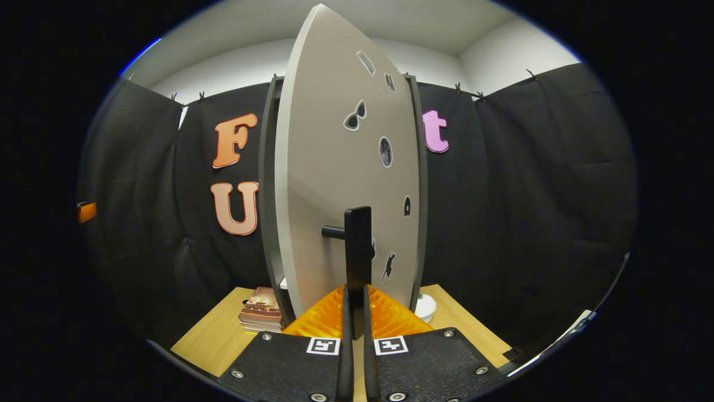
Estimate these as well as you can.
| the door seen at [335, 178] z-depth (centimeters) | 16.2 |
| the point at [453, 310] to the door seen at [335, 178] dist (centimeters) | 92.1 |
| further back: the point at [240, 124] or the point at [289, 252] | point at [240, 124] |
| the point at [425, 92] depth (from camera) (centimeters) | 90.9 |
| nearer of the point at [453, 310] and the point at [371, 338] | point at [371, 338] |
